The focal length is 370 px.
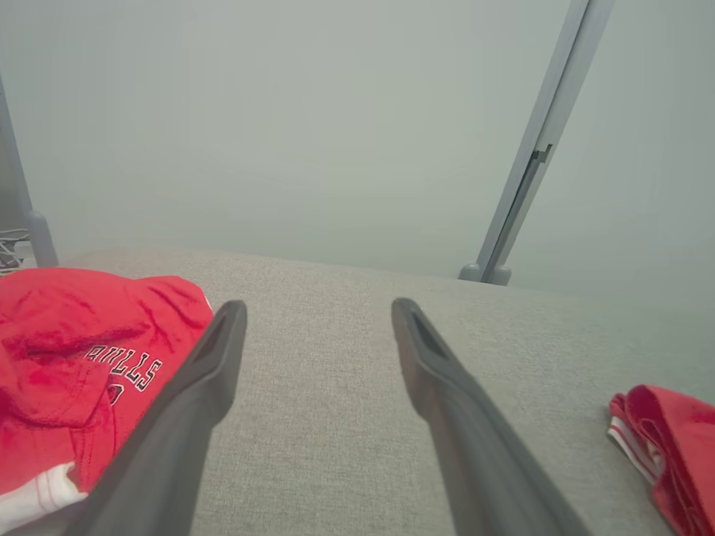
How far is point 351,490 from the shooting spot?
0.195 metres

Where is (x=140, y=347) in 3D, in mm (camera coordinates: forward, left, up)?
(252, 160, -58)

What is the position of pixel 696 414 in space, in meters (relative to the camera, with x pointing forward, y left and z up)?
(0.246, -0.225, -0.097)

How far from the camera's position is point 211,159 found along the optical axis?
69.0cm

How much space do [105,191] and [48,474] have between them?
2.346 feet

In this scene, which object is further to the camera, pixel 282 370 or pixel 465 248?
pixel 465 248

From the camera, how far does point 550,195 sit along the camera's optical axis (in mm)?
777

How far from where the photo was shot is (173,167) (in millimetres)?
691

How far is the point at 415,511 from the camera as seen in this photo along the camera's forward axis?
0.629ft

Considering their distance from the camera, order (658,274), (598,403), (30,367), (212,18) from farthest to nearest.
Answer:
(658,274)
(212,18)
(598,403)
(30,367)

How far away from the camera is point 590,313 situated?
43.7 cm

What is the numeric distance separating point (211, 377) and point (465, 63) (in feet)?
2.347

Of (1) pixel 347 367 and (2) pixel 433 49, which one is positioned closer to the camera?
(1) pixel 347 367

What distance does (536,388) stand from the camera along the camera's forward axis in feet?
0.958

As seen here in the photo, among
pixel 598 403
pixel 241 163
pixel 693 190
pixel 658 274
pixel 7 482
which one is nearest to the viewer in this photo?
pixel 7 482

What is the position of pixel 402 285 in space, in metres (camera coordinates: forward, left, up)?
(0.425, -0.051, -0.021)

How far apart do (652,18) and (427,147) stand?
0.415 meters

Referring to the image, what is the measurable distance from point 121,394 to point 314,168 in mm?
570

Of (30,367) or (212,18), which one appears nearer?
(30,367)

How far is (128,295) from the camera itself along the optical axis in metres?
0.269

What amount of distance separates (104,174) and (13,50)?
9.66 inches

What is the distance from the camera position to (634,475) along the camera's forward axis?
235 millimetres

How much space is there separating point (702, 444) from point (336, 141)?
0.632 m
